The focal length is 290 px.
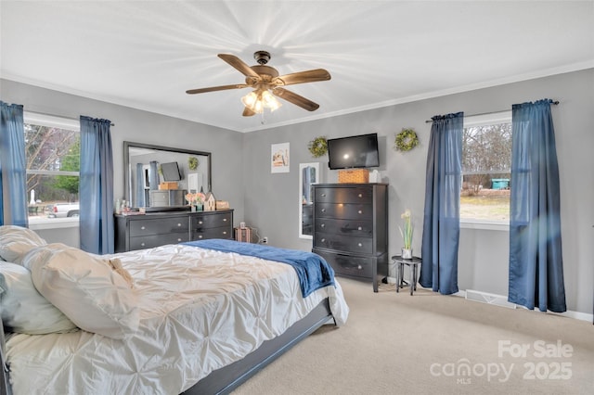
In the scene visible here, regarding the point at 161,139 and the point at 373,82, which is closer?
the point at 373,82

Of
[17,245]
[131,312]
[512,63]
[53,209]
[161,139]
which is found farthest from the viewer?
[161,139]

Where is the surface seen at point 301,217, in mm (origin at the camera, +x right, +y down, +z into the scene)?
(74, 355, 5246)

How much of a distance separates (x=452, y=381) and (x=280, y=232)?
3.79 meters

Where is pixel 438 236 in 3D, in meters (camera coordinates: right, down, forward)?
(1.80, 0.50, 3.75)

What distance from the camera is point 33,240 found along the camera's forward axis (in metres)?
2.01

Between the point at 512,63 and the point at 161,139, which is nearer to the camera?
the point at 512,63

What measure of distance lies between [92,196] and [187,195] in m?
1.42

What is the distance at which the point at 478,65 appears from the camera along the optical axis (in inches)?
120

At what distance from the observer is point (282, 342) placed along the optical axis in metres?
2.31

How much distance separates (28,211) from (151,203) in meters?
1.43

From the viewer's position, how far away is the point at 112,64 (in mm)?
2973

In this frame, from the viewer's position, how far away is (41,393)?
111 cm

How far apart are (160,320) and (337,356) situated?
1451 mm

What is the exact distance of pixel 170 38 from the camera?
2.47 m

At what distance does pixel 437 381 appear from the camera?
205cm

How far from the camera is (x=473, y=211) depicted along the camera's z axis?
12.4 ft

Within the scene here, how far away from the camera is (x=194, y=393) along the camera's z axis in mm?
1632

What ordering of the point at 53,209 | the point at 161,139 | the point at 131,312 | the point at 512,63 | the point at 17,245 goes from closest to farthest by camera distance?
the point at 131,312 < the point at 17,245 < the point at 512,63 < the point at 53,209 < the point at 161,139

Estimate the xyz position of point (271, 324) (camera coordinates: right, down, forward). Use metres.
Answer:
(-0.18, 0.91, 2.11)

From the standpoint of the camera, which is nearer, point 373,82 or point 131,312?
point 131,312

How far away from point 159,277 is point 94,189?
2.45 m

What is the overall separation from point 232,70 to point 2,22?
179 cm
